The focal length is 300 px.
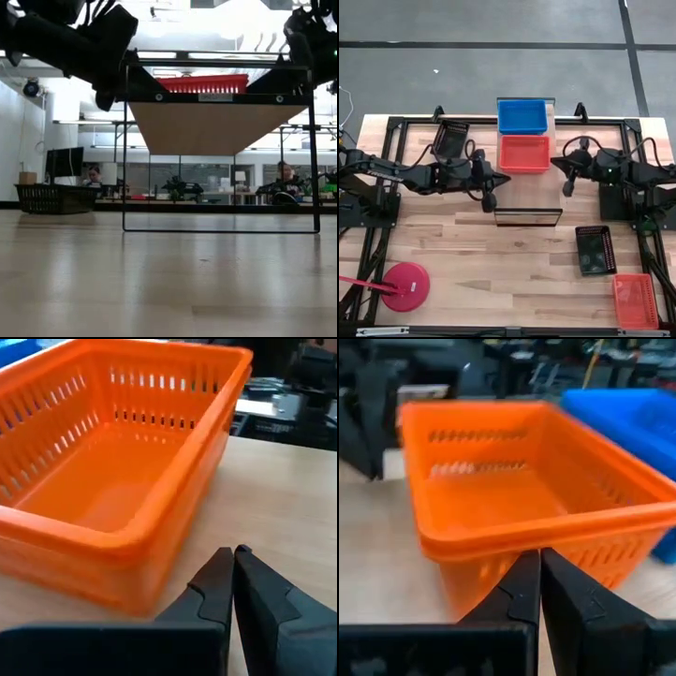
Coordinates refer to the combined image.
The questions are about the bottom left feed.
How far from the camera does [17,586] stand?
5.42 inches

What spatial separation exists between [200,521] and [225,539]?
0.018 meters

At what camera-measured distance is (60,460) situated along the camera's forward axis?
207 millimetres

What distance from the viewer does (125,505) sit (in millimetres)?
176

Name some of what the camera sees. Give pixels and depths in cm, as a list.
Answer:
- orange basket (85, 479): 19.6 cm

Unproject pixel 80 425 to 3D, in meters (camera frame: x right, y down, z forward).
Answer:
(-0.060, -0.057, 0.220)

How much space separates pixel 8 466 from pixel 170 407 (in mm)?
106

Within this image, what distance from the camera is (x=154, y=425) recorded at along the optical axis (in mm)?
224

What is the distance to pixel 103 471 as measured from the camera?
201 millimetres

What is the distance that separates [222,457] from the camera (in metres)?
0.210

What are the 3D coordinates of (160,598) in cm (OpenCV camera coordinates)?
(-0.3, 3.7, 12.5)

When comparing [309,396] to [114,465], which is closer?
[114,465]

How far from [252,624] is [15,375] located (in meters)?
0.175

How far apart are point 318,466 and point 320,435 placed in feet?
1.060

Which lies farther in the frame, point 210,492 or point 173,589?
point 210,492

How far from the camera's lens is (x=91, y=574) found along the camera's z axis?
10.0cm

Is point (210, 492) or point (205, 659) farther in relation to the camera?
point (210, 492)

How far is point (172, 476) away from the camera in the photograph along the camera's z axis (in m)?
0.103
